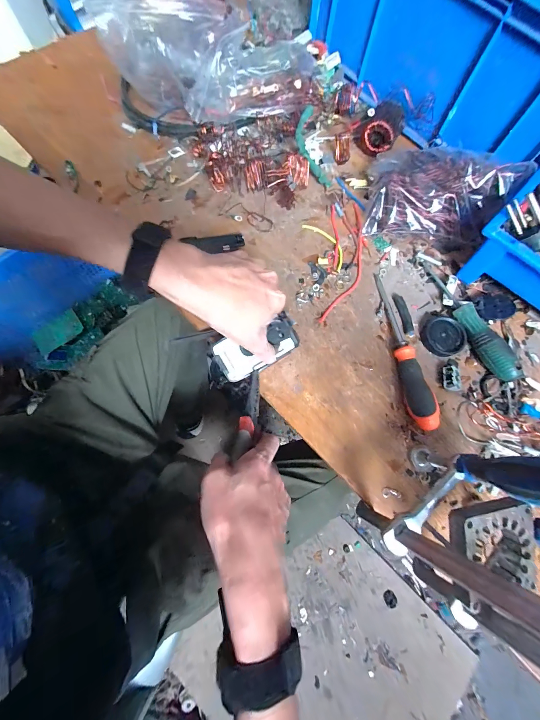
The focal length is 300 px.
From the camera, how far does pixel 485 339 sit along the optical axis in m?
0.376

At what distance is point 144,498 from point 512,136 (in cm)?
73.4

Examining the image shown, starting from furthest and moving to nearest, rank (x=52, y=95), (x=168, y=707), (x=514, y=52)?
(x=168, y=707), (x=52, y=95), (x=514, y=52)

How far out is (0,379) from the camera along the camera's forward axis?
0.924 metres

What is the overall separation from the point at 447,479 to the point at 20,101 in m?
0.850

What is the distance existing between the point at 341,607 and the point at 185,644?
1.511 feet

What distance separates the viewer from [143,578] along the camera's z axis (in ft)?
1.336

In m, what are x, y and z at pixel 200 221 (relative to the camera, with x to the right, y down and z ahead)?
(-0.108, -0.215, 0.461)

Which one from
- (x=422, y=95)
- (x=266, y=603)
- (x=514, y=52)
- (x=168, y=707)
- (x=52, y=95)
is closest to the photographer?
(x=266, y=603)

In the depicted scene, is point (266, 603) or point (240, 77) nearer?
point (266, 603)

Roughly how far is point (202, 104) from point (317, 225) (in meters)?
0.246

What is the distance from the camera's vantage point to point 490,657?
3.002 feet

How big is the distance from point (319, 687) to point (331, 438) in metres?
0.927

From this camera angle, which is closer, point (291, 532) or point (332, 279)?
point (332, 279)

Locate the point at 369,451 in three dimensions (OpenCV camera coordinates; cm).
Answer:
(11.8, 10.8, 35.4)

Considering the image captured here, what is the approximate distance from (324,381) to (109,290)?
3.132ft

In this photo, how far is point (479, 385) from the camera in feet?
1.259

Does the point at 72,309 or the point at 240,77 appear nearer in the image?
the point at 240,77

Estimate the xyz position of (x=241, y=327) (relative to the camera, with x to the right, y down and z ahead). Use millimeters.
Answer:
(-28, -32, 300)

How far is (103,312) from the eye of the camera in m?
1.059

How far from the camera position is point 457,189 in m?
0.406

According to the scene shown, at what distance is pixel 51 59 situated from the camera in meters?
0.550

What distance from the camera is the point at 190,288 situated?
264mm
